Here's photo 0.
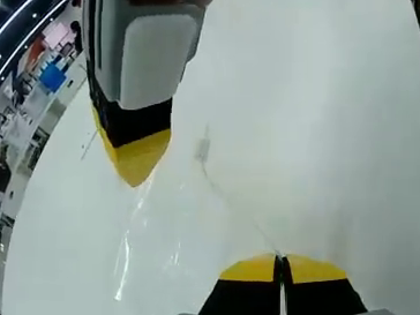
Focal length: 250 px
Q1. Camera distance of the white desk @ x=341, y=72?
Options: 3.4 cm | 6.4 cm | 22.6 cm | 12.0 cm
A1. 22.6 cm

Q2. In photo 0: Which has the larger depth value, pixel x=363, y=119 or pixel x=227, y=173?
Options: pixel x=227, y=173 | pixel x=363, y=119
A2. pixel x=227, y=173

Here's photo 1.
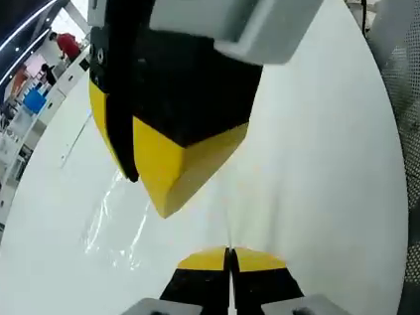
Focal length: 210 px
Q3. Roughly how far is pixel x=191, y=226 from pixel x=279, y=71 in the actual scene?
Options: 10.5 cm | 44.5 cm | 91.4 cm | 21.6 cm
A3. 21.6 cm

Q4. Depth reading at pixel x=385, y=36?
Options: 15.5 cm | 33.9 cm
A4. 15.5 cm

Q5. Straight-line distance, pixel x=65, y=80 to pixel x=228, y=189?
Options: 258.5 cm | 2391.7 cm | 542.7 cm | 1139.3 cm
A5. 258.5 cm

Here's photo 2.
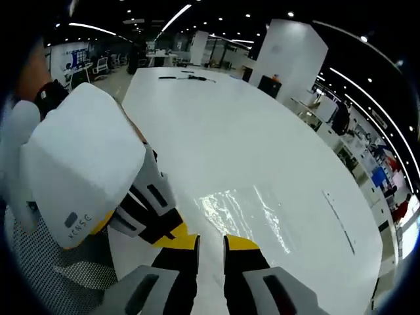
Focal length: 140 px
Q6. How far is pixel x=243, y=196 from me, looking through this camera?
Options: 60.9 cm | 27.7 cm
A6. 27.7 cm

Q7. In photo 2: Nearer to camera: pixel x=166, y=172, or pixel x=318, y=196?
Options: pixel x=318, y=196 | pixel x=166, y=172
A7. pixel x=166, y=172

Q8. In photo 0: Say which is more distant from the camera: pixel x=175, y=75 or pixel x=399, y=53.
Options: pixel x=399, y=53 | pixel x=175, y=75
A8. pixel x=399, y=53

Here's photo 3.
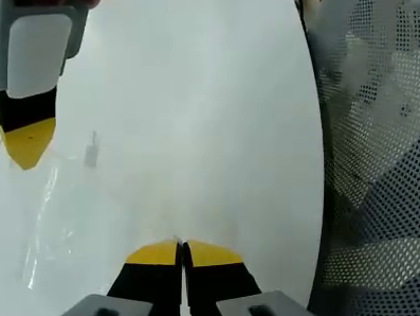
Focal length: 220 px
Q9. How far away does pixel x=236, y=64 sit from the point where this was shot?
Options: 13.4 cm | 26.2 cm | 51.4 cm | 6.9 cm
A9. 26.2 cm

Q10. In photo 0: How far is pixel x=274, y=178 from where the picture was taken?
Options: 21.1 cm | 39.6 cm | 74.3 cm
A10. 21.1 cm

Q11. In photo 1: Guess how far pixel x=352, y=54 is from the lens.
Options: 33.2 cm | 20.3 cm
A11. 20.3 cm

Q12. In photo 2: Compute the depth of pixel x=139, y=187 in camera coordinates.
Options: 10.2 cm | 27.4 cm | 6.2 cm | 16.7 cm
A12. 10.2 cm

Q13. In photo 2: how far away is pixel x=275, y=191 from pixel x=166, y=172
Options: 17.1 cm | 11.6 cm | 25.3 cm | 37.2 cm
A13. 25.3 cm

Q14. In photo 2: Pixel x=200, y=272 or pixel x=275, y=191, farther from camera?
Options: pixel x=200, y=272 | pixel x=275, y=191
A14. pixel x=275, y=191

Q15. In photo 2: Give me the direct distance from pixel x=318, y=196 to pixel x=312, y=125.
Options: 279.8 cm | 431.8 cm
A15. 431.8 cm

